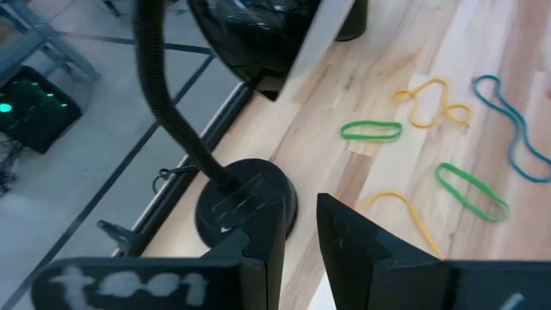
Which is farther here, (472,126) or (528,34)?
(528,34)

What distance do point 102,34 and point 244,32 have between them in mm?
3592

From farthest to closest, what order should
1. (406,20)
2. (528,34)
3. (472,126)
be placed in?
(406,20), (528,34), (472,126)

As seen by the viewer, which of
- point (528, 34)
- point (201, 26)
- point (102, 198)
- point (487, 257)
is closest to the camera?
point (201, 26)

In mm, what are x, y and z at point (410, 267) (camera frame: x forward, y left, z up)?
(47, -22, -18)

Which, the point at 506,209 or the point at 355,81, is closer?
the point at 506,209

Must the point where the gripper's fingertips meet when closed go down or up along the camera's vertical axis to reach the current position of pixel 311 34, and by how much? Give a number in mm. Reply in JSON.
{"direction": "up", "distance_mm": 74}

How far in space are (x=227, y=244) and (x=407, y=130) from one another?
0.333 m

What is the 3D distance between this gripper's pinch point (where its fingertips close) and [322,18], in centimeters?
8.4

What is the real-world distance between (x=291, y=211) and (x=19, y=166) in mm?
2722

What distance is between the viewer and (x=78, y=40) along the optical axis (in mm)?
3137

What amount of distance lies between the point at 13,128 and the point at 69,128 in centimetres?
32.6

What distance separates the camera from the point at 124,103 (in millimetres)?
2155

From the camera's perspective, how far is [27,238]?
5.547 feet

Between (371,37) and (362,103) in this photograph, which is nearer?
(362,103)

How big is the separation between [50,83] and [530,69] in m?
2.678

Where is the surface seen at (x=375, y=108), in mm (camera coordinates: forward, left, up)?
(378, -134, 68)

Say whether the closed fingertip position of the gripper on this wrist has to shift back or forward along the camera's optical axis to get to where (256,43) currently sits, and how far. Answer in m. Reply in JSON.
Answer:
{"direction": "forward", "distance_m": 0.022}

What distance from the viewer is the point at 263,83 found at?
143 millimetres

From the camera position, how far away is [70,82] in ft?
8.224

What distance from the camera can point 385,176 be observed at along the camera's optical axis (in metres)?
0.322

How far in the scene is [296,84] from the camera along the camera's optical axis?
451 millimetres

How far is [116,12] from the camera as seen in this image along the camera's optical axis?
10.297 feet

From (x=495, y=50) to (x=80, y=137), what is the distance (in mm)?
2478

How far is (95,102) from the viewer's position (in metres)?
2.294

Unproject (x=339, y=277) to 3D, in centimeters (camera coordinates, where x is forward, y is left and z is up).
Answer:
(7.9, -1.8, -3.4)

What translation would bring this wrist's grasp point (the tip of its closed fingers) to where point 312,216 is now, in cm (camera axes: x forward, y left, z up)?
(21.4, -3.0, -4.9)
